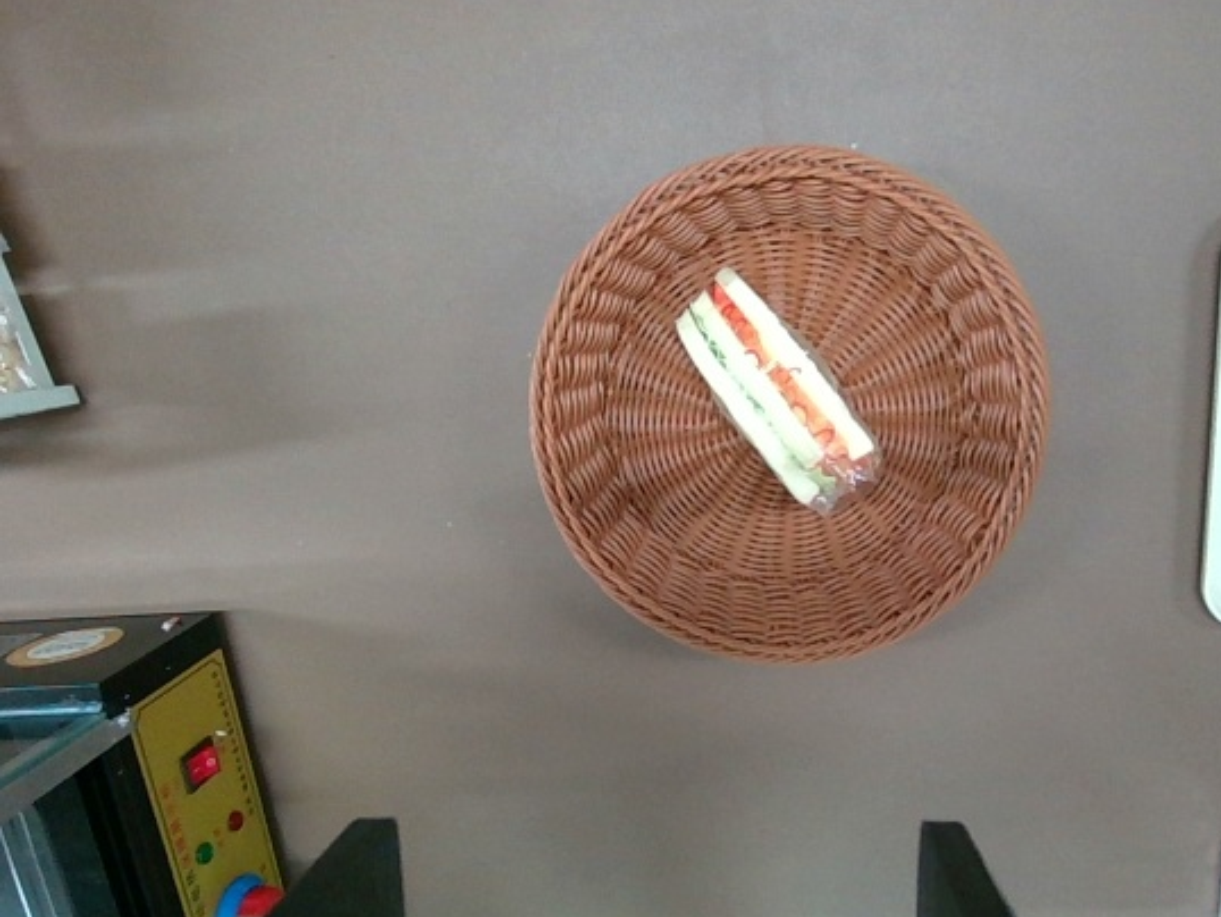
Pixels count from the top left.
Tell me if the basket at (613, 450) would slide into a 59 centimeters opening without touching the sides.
Yes.
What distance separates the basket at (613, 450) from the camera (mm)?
550
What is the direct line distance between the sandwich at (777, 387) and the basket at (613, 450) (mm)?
139
